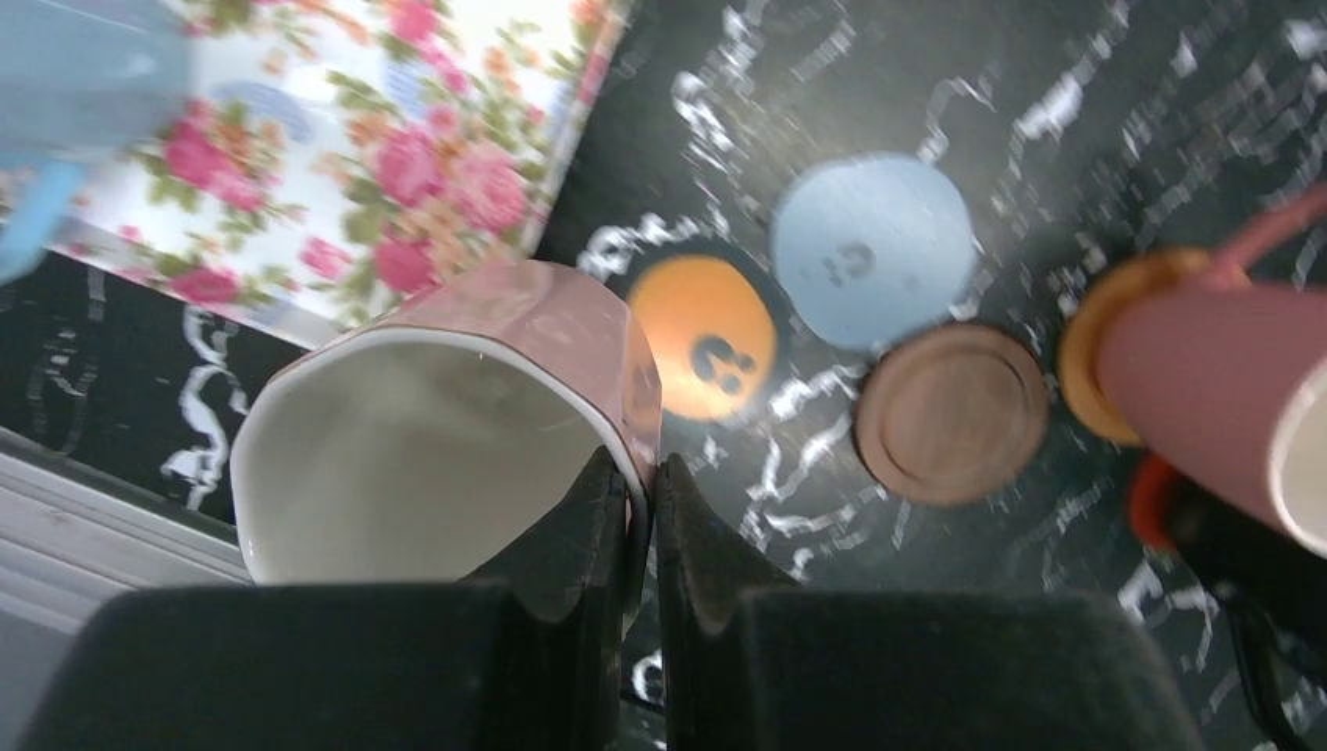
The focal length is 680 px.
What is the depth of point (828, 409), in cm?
31.7
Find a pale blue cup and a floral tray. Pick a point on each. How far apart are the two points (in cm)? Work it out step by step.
Pale blue cup: at (94, 53), depth ≈ 20.4 cm
Floral tray: at (352, 172), depth ≈ 27.6 cm
Difference in the image plane ≈ 5.0 cm
Depth difference = 27.6 - 20.4 = 7.2 cm
Total distance = √(difference in the image plane² + depth difference²) = √(5.0² + 7.2²) = 8.8 cm
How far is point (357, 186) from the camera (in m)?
0.278
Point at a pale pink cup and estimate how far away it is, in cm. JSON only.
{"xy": [1213, 351], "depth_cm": 23.6}
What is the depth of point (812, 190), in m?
0.284
